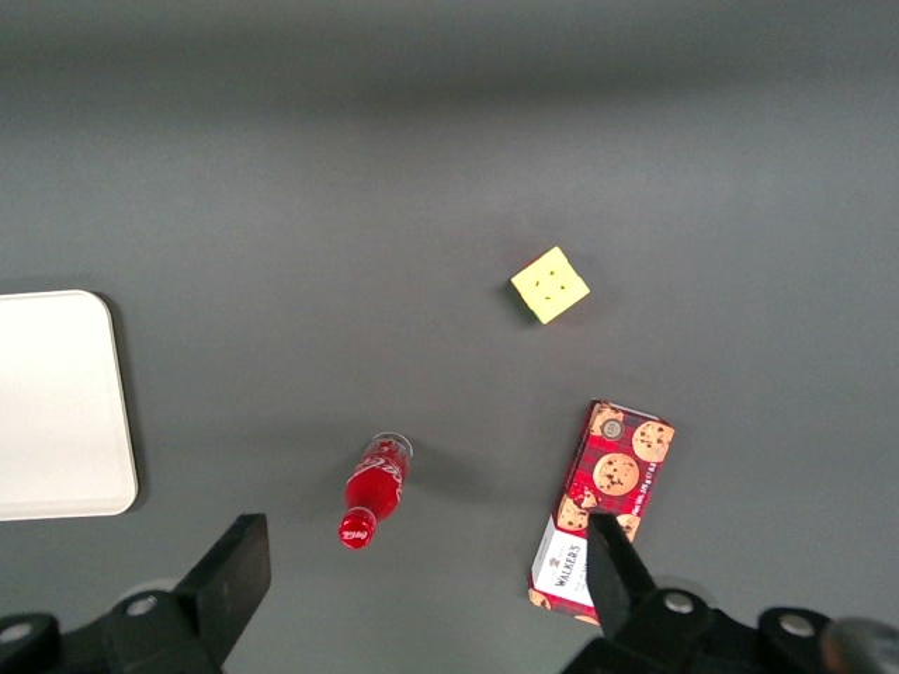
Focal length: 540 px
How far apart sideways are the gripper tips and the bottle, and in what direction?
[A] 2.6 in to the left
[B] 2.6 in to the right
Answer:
[A] 2.6 in to the left
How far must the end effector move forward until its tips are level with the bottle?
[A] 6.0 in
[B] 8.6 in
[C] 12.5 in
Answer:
[C] 12.5 in
